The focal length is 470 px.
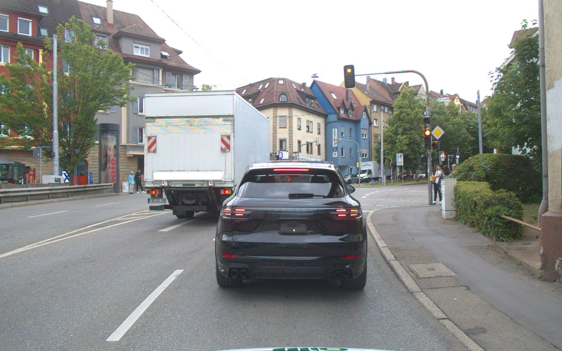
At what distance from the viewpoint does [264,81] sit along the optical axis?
76.5 metres

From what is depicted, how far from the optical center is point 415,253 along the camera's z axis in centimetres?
812

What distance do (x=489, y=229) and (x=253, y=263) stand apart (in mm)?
5822

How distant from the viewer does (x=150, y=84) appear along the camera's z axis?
54.4 meters

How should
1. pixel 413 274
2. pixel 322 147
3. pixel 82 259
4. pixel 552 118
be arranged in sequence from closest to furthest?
pixel 552 118
pixel 413 274
pixel 82 259
pixel 322 147

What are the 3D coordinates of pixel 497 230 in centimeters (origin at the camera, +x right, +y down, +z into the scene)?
(387, 101, 865)

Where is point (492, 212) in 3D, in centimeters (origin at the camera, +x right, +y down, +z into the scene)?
(386, 72, 882)

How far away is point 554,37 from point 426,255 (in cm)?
367

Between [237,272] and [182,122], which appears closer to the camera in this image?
[237,272]

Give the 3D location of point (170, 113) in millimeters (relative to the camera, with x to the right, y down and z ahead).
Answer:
(-3141, -1524, 12891)

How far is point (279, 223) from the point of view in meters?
5.51

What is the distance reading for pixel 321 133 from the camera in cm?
7815

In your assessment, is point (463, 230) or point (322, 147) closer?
point (463, 230)

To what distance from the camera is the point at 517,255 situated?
24.0ft

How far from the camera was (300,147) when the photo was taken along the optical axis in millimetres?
71582

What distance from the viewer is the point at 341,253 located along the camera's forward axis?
18.0ft

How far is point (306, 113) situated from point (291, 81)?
5916mm

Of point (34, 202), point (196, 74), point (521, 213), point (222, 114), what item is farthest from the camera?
point (196, 74)

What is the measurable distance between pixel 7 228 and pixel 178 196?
4.60 meters

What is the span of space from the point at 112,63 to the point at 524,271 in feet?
87.5

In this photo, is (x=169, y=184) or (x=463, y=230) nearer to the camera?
(x=463, y=230)

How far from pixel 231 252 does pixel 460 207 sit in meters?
8.45

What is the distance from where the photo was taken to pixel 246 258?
18.4 ft
